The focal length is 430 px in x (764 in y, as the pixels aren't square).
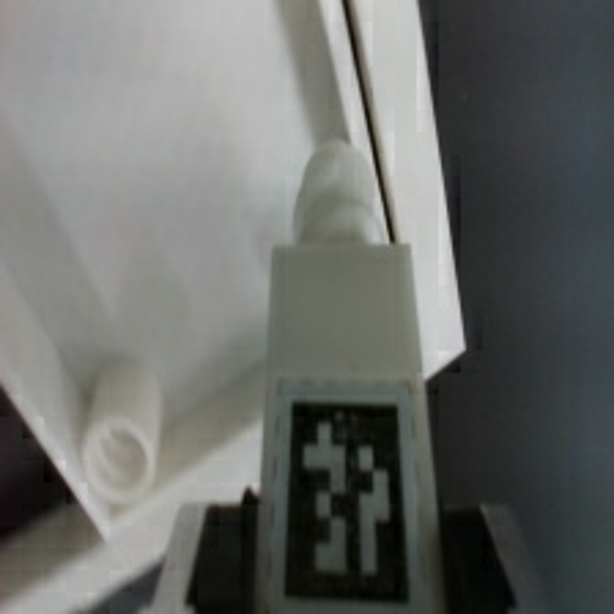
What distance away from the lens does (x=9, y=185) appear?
0.180 meters

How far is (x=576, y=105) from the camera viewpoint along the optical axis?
0.211m

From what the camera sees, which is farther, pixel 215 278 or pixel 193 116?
pixel 215 278

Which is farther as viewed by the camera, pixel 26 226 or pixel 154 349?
pixel 154 349

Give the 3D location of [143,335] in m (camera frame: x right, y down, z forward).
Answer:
(-0.083, 0.009, 0.216)

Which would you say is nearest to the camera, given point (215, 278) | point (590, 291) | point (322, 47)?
point (322, 47)

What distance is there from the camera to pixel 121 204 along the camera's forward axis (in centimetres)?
19.1

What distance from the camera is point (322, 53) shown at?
18.3 cm

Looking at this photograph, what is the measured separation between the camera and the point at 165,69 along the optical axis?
17.5 cm

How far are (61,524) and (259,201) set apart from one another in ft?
0.504

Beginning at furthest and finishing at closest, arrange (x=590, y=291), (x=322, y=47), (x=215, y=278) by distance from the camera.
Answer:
(x=590, y=291)
(x=215, y=278)
(x=322, y=47)

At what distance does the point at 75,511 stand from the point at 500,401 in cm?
25.3

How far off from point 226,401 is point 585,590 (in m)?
0.323

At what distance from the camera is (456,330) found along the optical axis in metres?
0.208

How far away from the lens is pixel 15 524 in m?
0.245

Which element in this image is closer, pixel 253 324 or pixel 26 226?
pixel 26 226

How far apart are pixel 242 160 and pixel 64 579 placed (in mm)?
158

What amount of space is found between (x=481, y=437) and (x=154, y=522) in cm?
19.9

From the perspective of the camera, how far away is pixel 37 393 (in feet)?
0.652

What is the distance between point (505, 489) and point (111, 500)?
25.0cm

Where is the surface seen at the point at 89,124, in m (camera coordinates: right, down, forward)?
(-0.091, -0.041, 0.178)

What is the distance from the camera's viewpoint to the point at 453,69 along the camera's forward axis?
0.196 meters

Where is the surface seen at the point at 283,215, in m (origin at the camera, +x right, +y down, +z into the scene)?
(-0.013, -0.023, 0.206)
